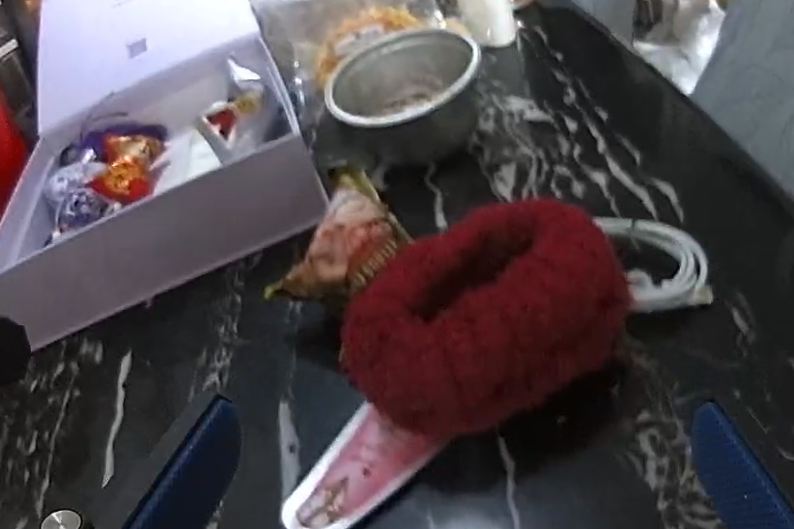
the scrunchie near 485,318 width (metres) = 0.068
distance the scrunchie near 485,318 to the pink strip near 359,482 (metres) = 0.080
the scrunchie near 485,318 distance to camera (metres) = 0.187
depth reading for the pink strip near 359,482 (metres) = 0.202
